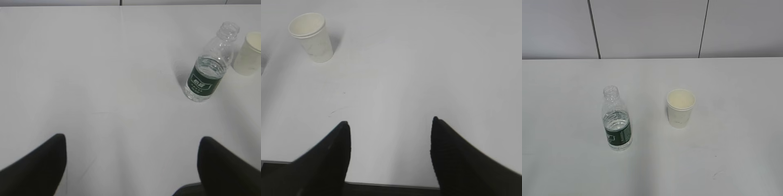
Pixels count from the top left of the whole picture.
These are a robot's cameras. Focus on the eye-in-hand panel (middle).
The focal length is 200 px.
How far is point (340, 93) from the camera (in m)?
0.41
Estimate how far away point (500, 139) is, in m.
0.34
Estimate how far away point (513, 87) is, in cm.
39.3
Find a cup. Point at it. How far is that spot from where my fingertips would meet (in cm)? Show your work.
Where the fingertips would meet: pixel (390, 132), depth: about 12.1 cm
Cup: pixel (312, 36), depth: about 39.7 cm
Ahead = object depth - fingertip depth = 39.7 - 12.1 = 27.6 cm
Right of the fingertips: about -15.7 cm
Down from the fingertips: about -13.1 cm
Distance = sqrt(ahead^2 + right^2 + down^2) = sqrt(27.6^2 + (-15.7)^2 + (-13.1)^2) = 34.3 cm
